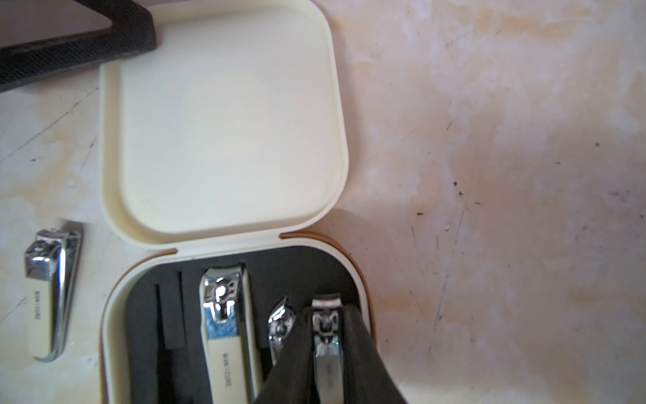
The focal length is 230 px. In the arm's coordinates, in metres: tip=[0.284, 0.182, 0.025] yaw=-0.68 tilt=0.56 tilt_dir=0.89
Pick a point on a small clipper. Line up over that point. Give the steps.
Small clipper: at (327, 353)
Spot straight below the gripper: (324, 328)
Error right in the picture ~ 0.000 m
Error up in the picture ~ -0.005 m
Picture right, in the arm's axes = (cos(yaw), sin(yaw)) = (cos(-0.68), sin(-0.68)) = (0.778, -0.629)
Picture up, in the arm's axes = (-sin(yaw), cos(yaw)) = (0.629, 0.778)
Move = error right * picture right + error up * picture up = 0.000 * (0.778, -0.629) + (-0.005) * (0.629, 0.778) = (-0.003, -0.004) m
Goal = tip + move = (0.284, 0.182) + (-0.003, -0.004) = (0.281, 0.178) m
Length of the move = sqrt((-0.003)**2 + (-0.004)**2) = 0.005 m
Lined up before the move (within 0.02 m)? 0.005 < 0.02, so yes
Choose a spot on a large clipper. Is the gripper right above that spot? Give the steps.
Large clipper: at (226, 326)
Spot straight below the gripper: (324, 328)
Error right in the picture ~ -0.042 m
Error up in the picture ~ 0.001 m
Picture right, in the arm's axes = (cos(yaw), sin(yaw)) = (cos(-0.68), sin(-0.68)) = (0.778, -0.629)
Picture up, in the arm's axes = (-sin(yaw), cos(yaw)) = (0.629, 0.778)
Move = error right * picture right + error up * picture up = -0.042 * (0.778, -0.629) + 0.001 * (0.629, 0.778) = (-0.032, 0.027) m
Goal = tip + move = (0.284, 0.182) + (-0.032, 0.027) = (0.252, 0.209) m
Length of the move = sqrt((-0.032)**2 + 0.027**2) = 0.042 m
Lined up (within 0.02 m)? 0.042 >= 0.02, so no
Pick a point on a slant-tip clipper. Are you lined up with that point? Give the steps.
Slant-tip clipper: at (279, 326)
Spot straight below the gripper: (324, 328)
Error right in the picture ~ -0.020 m
Error up in the picture ~ -0.001 m
Picture right, in the arm's axes = (cos(yaw), sin(yaw)) = (cos(-0.68), sin(-0.68)) = (0.778, -0.629)
Picture up, in the arm's axes = (-sin(yaw), cos(yaw)) = (0.629, 0.778)
Move = error right * picture right + error up * picture up = -0.020 * (0.778, -0.629) + (-0.001) * (0.629, 0.778) = (-0.016, 0.012) m
Goal = tip + move = (0.284, 0.182) + (-0.016, 0.012) = (0.268, 0.194) m
Length of the move = sqrt((-0.016)**2 + 0.012**2) = 0.02000 m
Lined up (within 0.02 m)? 0.02000 >= 0.02, so no
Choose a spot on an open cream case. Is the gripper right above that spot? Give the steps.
Open cream case: at (226, 116)
Spot straight below the gripper: (324, 328)
Error right in the picture ~ -0.049 m
Error up in the picture ~ 0.089 m
Picture right, in the arm's axes = (cos(yaw), sin(yaw)) = (cos(-0.68), sin(-0.68)) = (0.778, -0.629)
Picture up, in the arm's axes = (-sin(yaw), cos(yaw)) = (0.629, 0.778)
Move = error right * picture right + error up * picture up = -0.049 * (0.778, -0.629) + 0.089 * (0.629, 0.778) = (0.018, 0.100) m
Goal = tip + move = (0.284, 0.182) + (0.018, 0.100) = (0.302, 0.282) m
Length of the move = sqrt(0.018**2 + 0.100**2) = 0.102 m
Lined up (within 0.02 m)? 0.102 >= 0.02, so no
